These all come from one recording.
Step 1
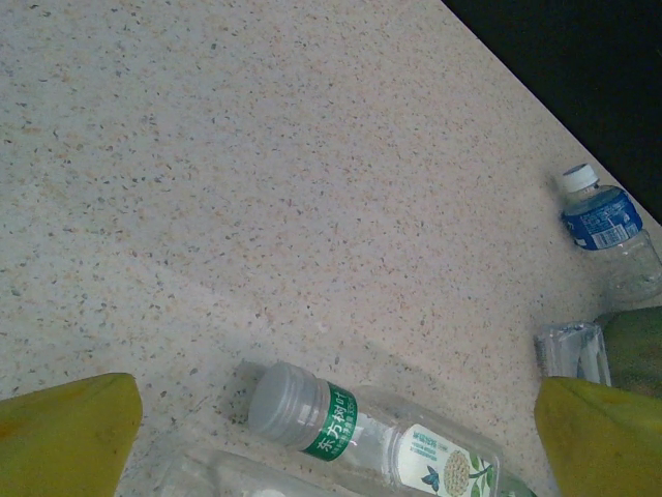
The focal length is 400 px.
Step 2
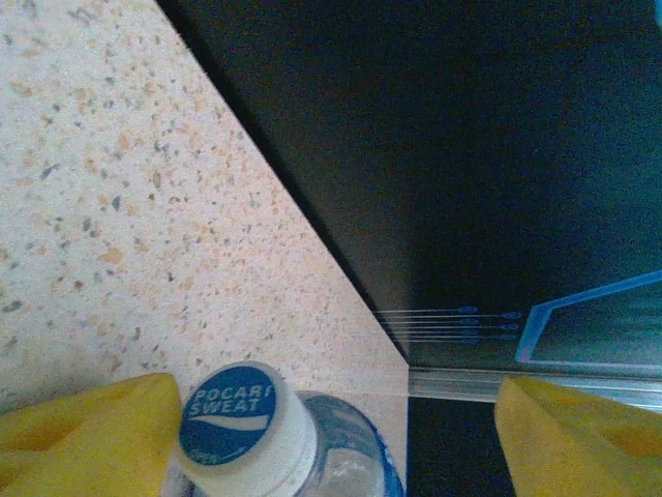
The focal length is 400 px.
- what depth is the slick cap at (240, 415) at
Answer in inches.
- About 3.4 inches from the camera.
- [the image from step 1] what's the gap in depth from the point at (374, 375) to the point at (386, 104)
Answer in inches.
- My estimate is 2.7 inches.
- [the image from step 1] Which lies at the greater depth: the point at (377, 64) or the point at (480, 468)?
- The point at (377, 64).
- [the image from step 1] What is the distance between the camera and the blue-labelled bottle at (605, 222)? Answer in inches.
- Its depth is about 16.7 inches.
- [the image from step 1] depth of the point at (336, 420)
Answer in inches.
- It's roughly 8.3 inches from the lens.
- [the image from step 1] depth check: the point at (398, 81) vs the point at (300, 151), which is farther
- That's the point at (398, 81).
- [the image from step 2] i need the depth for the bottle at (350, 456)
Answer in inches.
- Approximately 4.3 inches.
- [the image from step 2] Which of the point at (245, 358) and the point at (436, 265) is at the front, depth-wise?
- The point at (245, 358).
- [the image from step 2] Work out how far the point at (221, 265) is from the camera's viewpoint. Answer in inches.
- Maybe 5.9 inches.
